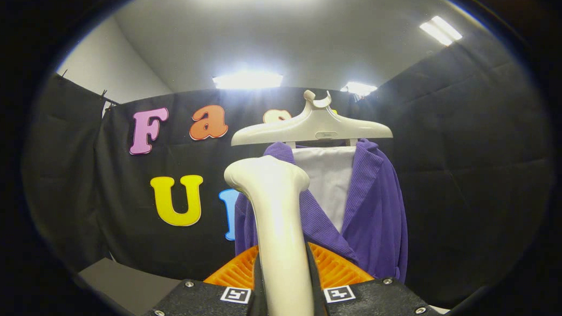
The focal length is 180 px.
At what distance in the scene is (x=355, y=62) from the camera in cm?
216.4

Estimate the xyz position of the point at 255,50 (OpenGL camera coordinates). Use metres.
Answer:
(-0.339, 1.631, -1.902)

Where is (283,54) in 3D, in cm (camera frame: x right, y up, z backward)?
(2.0, 164.0, -203.3)

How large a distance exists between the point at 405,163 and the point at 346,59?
2211 mm

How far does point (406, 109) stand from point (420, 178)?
401 mm

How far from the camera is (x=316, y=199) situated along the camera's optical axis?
331 millimetres

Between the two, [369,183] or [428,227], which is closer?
[369,183]

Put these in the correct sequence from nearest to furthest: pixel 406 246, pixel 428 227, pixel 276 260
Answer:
pixel 276 260 → pixel 406 246 → pixel 428 227

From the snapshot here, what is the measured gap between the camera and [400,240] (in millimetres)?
296

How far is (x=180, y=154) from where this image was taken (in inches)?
34.06

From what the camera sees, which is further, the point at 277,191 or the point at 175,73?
the point at 175,73

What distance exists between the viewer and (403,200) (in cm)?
72.6

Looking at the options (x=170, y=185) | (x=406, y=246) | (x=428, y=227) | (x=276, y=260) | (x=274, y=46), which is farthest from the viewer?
(x=274, y=46)

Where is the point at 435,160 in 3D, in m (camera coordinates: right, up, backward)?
(0.658, 0.002, -0.541)

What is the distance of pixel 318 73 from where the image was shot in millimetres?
2513

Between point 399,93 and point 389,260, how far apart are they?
0.891 meters

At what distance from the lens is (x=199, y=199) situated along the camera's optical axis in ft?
2.718

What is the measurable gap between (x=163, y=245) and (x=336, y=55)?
9.707 ft

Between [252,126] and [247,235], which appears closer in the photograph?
[247,235]

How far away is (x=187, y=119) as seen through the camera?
3.036 feet

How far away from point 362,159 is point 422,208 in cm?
61.2

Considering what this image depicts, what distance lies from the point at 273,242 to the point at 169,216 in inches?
36.15

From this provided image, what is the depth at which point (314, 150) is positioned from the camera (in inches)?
13.94
